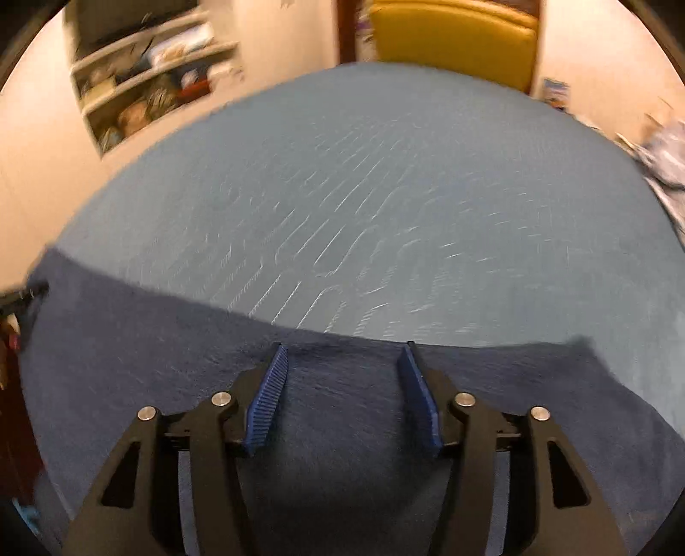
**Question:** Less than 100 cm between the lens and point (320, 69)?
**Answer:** No

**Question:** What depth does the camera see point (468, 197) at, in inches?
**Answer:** 9.1 in

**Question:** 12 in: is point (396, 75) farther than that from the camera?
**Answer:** Yes

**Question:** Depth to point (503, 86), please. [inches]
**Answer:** 33.8 in

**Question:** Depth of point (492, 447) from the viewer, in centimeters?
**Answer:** 5.1 cm

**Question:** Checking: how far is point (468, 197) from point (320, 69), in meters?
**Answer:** 2.515 m

